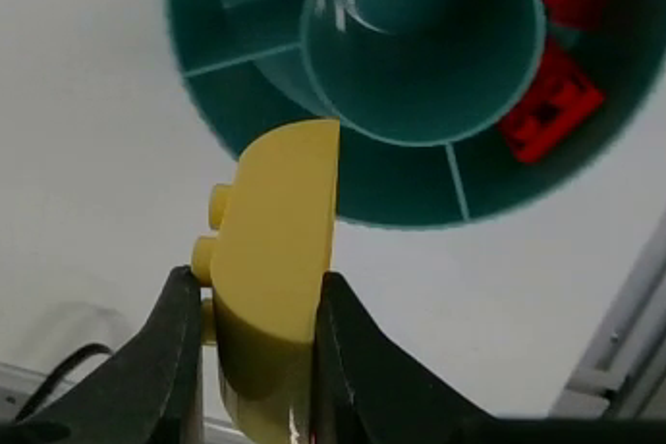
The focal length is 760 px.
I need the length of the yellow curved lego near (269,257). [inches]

approximately 2.3 in

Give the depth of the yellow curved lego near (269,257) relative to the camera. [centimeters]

approximately 13.1 cm

